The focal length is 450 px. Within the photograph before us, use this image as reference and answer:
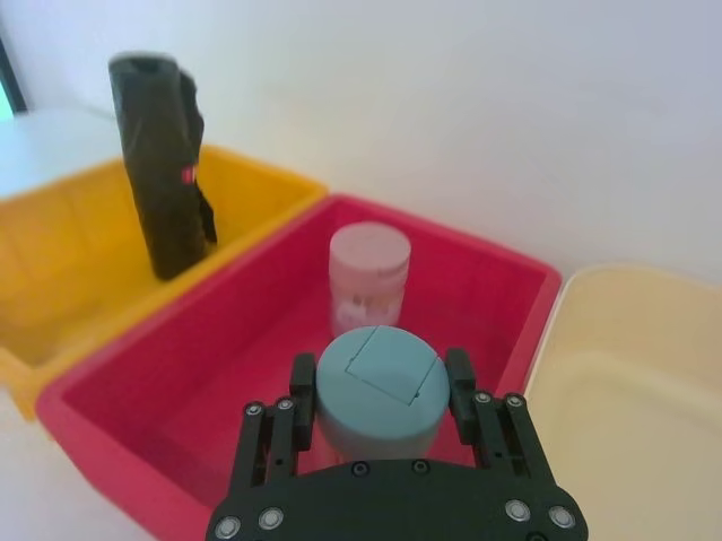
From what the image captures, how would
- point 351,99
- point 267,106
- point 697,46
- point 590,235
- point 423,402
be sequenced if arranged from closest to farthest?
point 423,402 < point 697,46 < point 590,235 < point 351,99 < point 267,106

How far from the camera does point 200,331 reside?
0.256 m

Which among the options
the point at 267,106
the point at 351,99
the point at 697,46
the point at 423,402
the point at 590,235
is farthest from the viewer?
the point at 267,106

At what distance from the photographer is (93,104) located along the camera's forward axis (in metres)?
0.646

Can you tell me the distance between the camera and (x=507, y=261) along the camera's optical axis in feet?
0.962

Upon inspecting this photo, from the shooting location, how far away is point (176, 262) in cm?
34.9

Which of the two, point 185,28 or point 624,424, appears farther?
point 185,28

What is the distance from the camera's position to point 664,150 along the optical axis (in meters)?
0.293

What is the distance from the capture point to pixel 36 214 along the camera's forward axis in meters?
0.325

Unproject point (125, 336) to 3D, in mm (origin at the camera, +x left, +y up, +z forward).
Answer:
(116, -32, 219)

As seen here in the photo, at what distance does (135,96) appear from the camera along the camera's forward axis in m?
0.268

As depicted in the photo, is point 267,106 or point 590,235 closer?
point 590,235

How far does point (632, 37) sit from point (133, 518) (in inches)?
14.13

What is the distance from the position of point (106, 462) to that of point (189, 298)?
0.095 meters

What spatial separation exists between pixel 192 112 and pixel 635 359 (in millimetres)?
346

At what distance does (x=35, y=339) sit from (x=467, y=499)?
316mm

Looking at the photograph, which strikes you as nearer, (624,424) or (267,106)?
(624,424)

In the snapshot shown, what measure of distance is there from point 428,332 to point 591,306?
0.110 m

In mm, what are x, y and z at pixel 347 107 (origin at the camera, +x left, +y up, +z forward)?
(13, 153, 416)

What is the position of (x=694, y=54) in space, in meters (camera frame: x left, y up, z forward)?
(-0.197, 0.128, 0.259)

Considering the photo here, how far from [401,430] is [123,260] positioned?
1.036ft

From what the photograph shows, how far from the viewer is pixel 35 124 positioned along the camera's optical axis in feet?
1.927

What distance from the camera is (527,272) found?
0.948 ft
